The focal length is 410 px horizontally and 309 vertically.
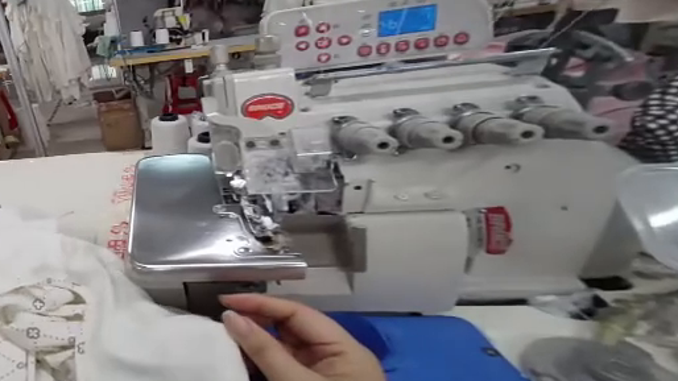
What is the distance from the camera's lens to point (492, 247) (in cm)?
41.7

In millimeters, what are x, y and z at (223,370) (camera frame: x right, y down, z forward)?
(-60, 137, 255)

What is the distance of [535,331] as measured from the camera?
0.41 meters

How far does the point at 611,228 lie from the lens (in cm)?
43.8

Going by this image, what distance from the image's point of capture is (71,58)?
2.02 meters

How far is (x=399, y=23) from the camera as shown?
37.8 cm

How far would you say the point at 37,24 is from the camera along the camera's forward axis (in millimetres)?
1909

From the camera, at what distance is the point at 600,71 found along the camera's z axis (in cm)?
40.0

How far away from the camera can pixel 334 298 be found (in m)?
0.36

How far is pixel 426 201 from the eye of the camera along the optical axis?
36.4 centimetres

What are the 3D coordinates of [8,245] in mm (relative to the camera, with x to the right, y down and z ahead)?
(-221, 64, 250)

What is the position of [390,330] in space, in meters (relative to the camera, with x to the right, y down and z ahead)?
(0.029, 0.134, 0.385)
